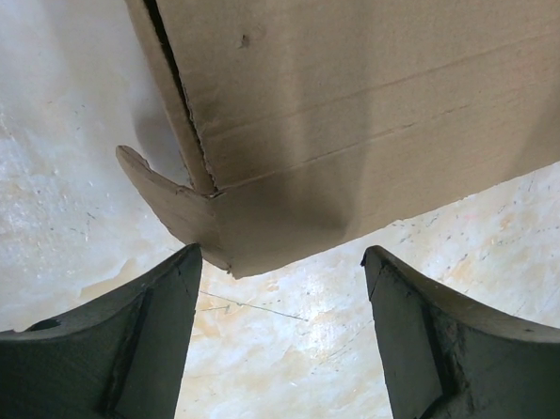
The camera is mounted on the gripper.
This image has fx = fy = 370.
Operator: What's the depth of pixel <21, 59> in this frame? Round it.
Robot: The depth is 13 centimetres.
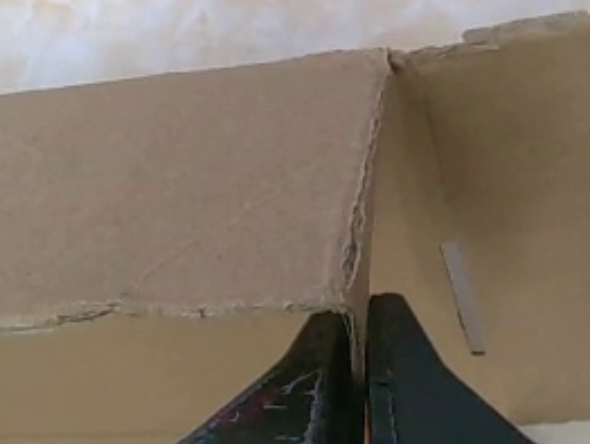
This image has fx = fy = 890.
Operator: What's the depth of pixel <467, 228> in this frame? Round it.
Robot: The depth is 21 centimetres.
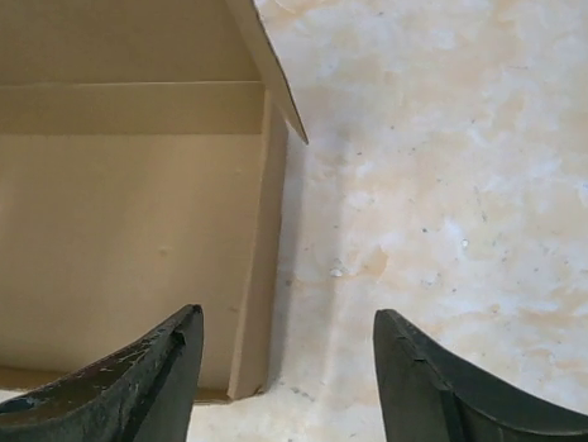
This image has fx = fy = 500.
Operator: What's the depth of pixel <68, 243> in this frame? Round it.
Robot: The depth is 36 centimetres.
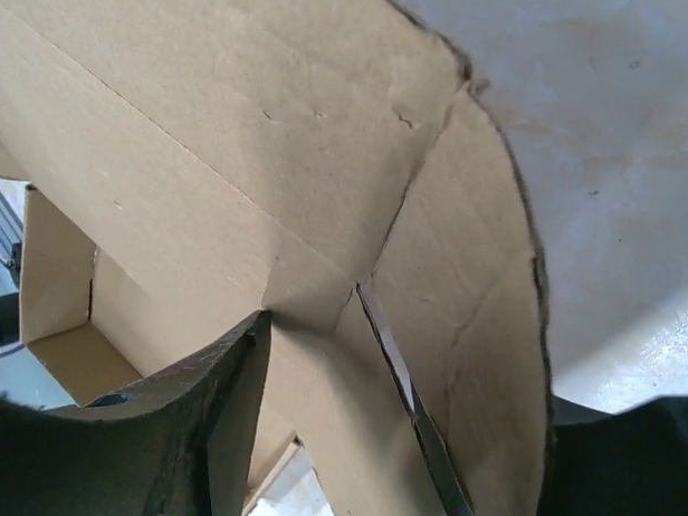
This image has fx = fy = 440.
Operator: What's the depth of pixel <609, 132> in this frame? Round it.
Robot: The depth is 18 centimetres.
